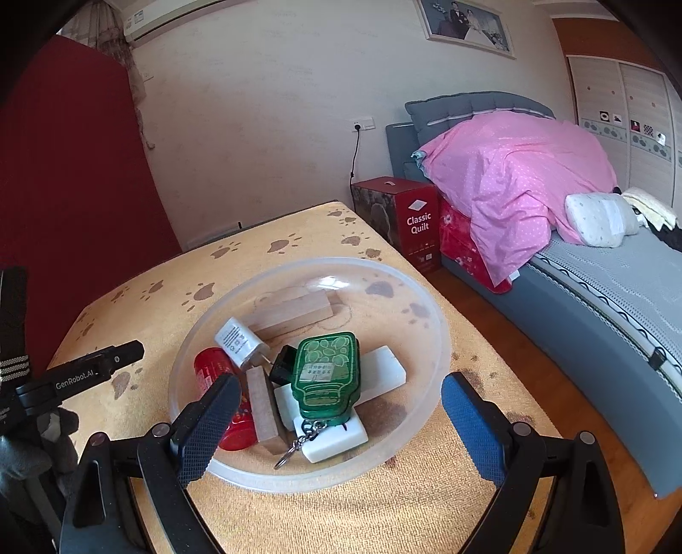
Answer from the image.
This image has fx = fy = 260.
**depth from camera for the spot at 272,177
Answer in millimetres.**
1487 mm

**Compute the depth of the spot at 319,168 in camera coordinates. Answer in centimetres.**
153.1 cm

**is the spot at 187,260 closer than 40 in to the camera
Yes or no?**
yes

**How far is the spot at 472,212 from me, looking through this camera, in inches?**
40.9 in

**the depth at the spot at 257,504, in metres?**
0.122 m

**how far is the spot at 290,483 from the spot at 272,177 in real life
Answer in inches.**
66.2 in

